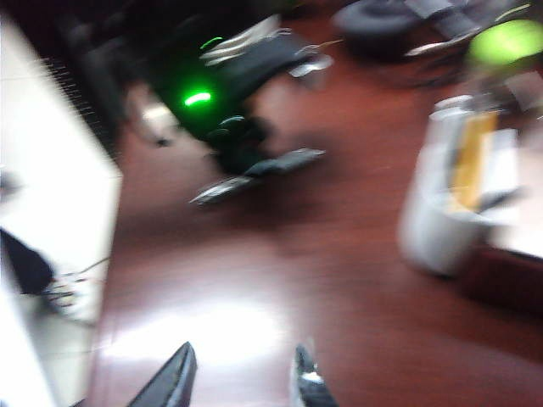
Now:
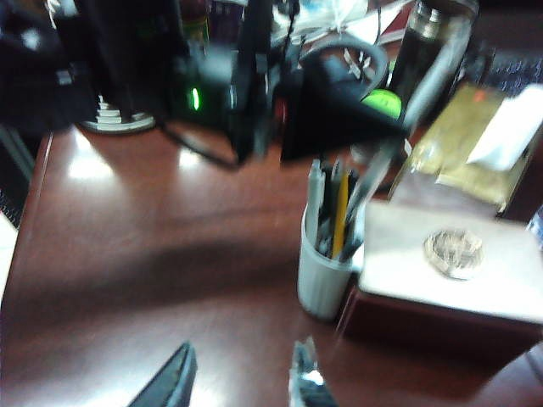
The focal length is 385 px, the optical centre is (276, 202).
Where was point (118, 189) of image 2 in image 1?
hidden
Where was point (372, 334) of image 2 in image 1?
[493, 295]
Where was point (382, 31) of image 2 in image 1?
out of view
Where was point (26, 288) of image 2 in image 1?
[133, 212]
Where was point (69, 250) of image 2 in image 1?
[172, 178]
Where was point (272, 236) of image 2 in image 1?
[377, 180]
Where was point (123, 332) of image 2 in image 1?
[225, 263]
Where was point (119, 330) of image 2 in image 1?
[221, 260]
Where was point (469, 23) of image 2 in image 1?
out of view
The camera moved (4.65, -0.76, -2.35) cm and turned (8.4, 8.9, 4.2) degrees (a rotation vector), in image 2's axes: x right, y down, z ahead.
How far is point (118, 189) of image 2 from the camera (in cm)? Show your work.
Match in image 1: hidden, so can't triangulate
Depth ≈ 47.6 cm
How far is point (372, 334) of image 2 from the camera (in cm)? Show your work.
Match in image 1: (493, 295)
Lens distortion: small
With the camera's turn undone = (493, 295) rotated by (-8.4, -8.9, -4.2) degrees = (435, 334)
Disparity in x = 435 - 372 = 63 px
Pixels from centre = 435 - 276 = 159 px
Depth = (focal length * move right - pixels from centre * move ahead) / disparity = (385 * 4.65 - 159 * (-2.35)) / 63 = (1790.25 - (-373.65)) / 63 = 2163.9 / 63 = 34.3 cm
